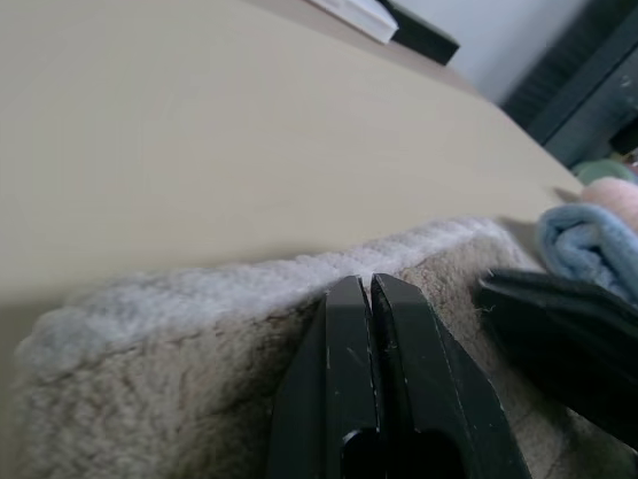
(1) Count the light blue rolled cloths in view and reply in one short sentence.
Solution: There is one light blue rolled cloth.
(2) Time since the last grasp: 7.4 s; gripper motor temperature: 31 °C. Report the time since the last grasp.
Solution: 7.4 s
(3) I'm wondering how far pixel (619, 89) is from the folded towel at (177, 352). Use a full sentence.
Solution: The Euclidean distance from the folded towel at (177, 352) to pixel (619, 89) measures 119.5 cm.
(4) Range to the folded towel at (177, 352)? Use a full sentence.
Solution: By my estimate, the folded towel at (177, 352) is 6.8 cm from the camera.
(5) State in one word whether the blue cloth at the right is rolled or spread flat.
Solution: Rolled
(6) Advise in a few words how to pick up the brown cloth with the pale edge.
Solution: Pinch the pale edge and lift gently.
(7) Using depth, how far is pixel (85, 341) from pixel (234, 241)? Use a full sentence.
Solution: Pixel (85, 341) and pixel (234, 241) are 9.2 cm apart.
